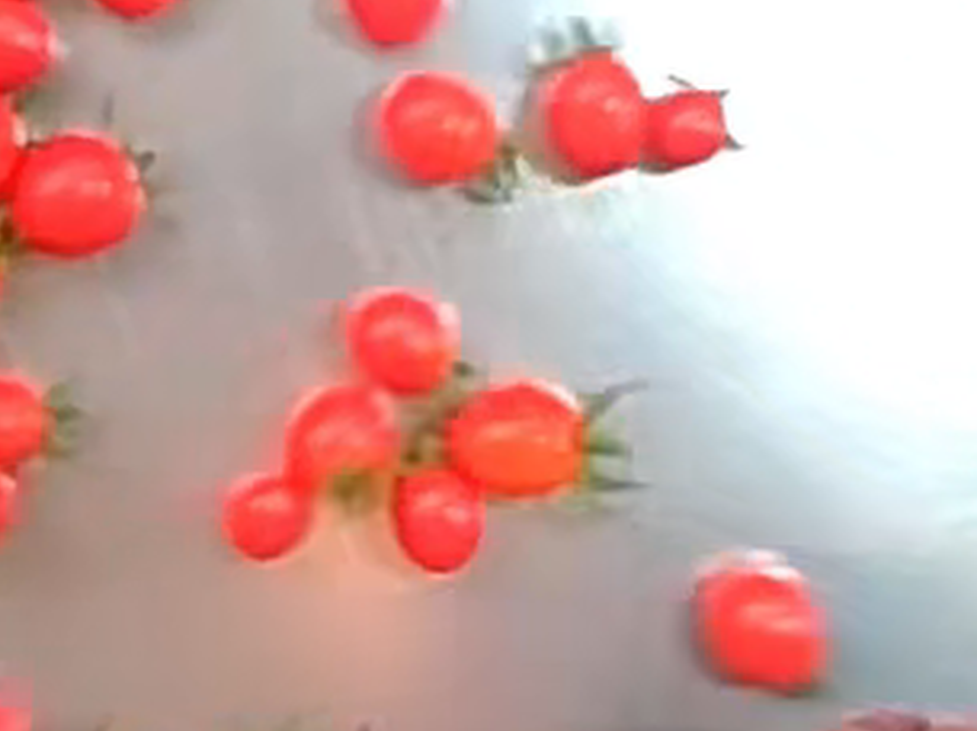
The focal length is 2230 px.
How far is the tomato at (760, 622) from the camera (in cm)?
57.3
